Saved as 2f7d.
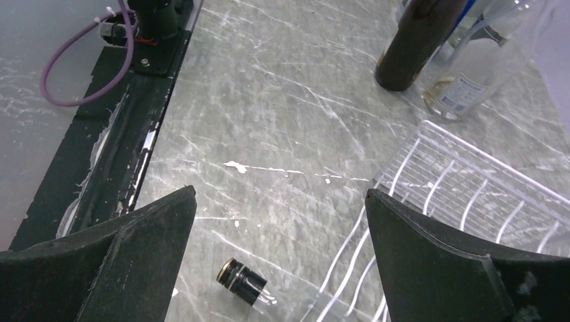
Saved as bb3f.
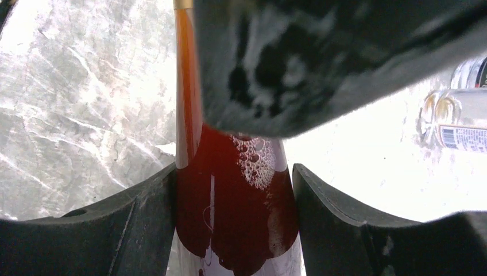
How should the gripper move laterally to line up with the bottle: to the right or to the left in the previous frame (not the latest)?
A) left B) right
B)
